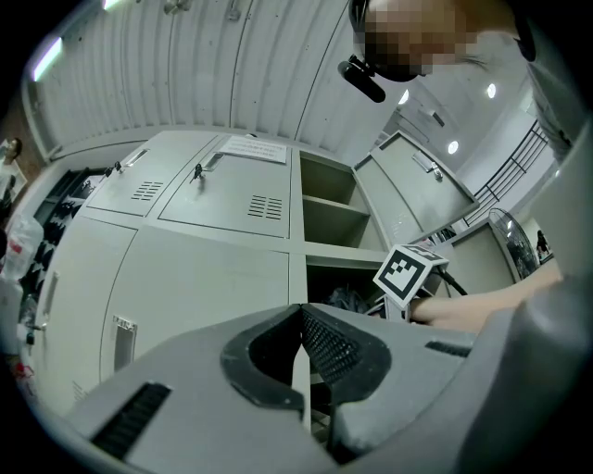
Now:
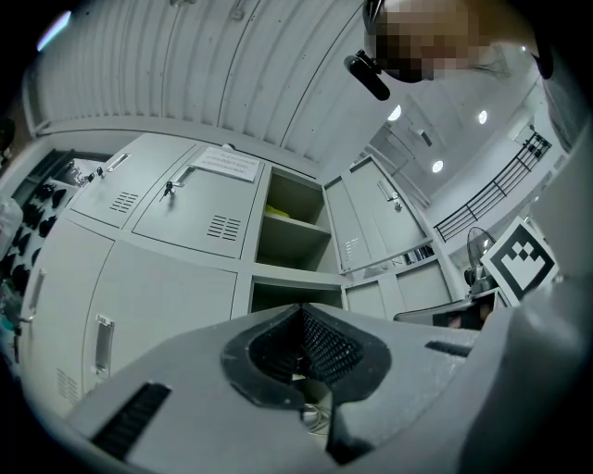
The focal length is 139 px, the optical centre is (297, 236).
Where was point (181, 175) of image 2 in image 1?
[208, 161]
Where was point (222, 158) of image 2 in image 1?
[249, 145]
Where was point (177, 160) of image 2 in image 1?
[201, 149]
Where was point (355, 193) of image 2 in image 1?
[391, 169]
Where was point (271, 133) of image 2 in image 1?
[285, 127]
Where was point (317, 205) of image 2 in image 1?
[348, 187]
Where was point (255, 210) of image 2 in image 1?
[294, 189]
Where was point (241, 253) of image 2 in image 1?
[289, 232]
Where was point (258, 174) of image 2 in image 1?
[289, 157]
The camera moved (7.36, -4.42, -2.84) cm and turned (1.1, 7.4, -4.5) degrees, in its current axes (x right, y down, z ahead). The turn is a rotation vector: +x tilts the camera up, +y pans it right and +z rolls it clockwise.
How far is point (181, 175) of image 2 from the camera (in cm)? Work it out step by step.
Match in image 1: (208, 161)
Lens distortion: too large to triangulate
Estimated depth: about 32.8 cm
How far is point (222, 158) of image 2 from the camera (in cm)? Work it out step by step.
Match in image 1: (249, 145)
Lens distortion: too large to triangulate
Estimated depth: about 43.9 cm
